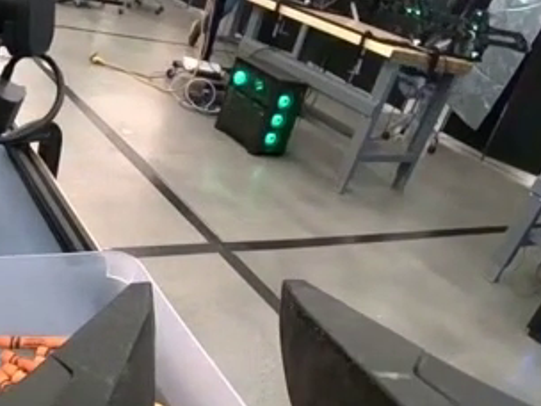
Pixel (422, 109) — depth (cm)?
Approx. 366.8cm
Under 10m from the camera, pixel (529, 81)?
Yep
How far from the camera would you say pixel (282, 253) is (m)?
Approx. 2.501m
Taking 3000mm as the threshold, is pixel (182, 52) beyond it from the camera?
Yep
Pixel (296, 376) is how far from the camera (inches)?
Approx. 3.7in
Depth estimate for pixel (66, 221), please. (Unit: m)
Approx. 0.501m
